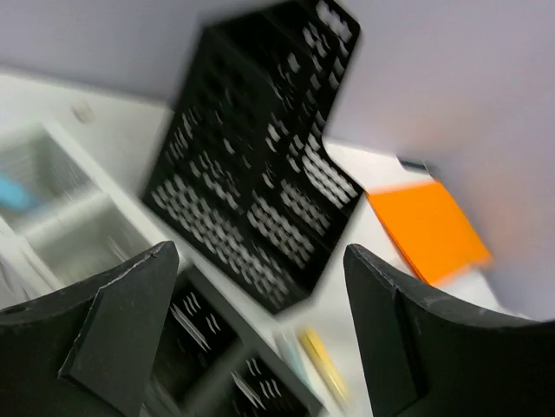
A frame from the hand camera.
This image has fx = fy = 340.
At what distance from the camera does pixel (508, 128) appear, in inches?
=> approx. 32.4 in
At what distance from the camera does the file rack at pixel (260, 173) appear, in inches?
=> approx. 13.2 in
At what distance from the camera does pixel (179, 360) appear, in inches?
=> approx. 11.1 in
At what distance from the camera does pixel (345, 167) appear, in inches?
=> approx. 28.9 in
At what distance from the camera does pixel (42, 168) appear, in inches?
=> approx. 13.0 in
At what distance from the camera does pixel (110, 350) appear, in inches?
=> approx. 3.6 in
